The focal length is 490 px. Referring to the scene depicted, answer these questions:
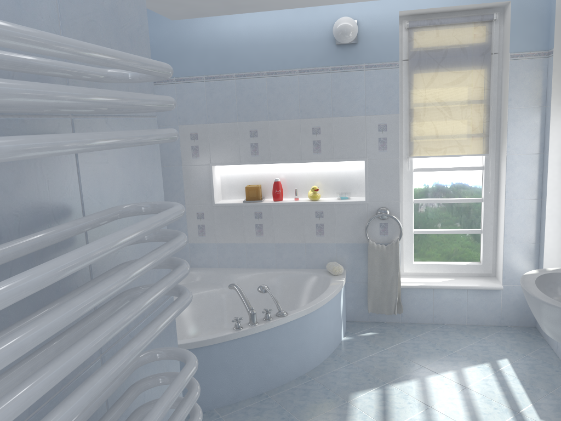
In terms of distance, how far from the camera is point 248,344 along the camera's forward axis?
9.58 ft

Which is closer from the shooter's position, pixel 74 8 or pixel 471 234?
pixel 74 8

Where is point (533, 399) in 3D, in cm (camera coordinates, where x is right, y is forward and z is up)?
(147, 281, -109)

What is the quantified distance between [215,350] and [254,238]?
4.51 feet

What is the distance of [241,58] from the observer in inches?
150

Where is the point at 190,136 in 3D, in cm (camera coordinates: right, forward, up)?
(-74, 400, 61)

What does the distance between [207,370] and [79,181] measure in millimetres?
2389

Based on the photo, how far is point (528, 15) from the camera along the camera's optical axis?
337cm

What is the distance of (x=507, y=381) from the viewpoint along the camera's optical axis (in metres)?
3.01

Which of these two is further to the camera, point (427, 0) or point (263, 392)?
point (427, 0)

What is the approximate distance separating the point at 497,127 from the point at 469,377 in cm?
188

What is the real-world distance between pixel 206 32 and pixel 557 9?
8.20 ft

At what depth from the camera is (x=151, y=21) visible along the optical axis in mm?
3890

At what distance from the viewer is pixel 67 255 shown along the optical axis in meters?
0.41

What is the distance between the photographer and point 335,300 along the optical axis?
351 centimetres

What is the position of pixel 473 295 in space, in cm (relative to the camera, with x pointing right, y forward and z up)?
(151, 379, -67)

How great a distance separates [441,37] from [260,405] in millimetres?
2899

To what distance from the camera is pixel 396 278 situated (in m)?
3.81

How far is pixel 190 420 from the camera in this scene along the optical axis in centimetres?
67

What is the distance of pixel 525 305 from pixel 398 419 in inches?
65.4

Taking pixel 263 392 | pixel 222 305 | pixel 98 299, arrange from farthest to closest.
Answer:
pixel 222 305 → pixel 263 392 → pixel 98 299

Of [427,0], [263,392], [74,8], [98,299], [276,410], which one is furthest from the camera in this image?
[427,0]

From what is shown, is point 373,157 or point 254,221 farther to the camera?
point 254,221
